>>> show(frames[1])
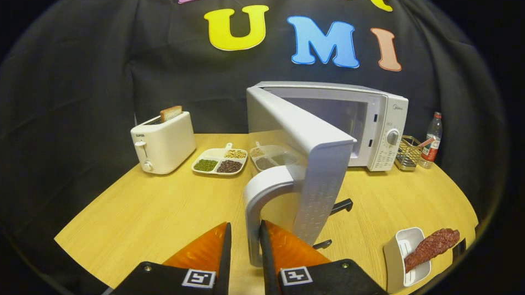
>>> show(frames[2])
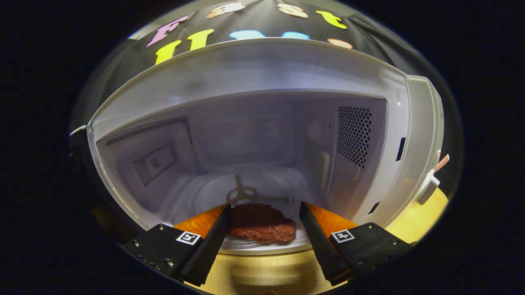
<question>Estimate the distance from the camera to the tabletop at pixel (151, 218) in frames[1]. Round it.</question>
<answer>31 centimeters or so.</answer>
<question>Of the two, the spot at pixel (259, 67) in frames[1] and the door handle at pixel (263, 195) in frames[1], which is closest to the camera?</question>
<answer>Pretty sure it's the door handle at pixel (263, 195) in frames[1].</answer>
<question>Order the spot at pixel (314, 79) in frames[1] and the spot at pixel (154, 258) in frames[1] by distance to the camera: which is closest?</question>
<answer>The spot at pixel (154, 258) in frames[1] is nearer the lens.</answer>
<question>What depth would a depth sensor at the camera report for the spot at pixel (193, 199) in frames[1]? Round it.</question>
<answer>The depth is 37 centimeters.</answer>
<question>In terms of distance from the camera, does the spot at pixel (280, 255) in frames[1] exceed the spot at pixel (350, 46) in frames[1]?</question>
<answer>No.</answer>
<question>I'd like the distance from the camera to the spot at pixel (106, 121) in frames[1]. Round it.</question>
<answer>I'd say 59 centimeters.</answer>
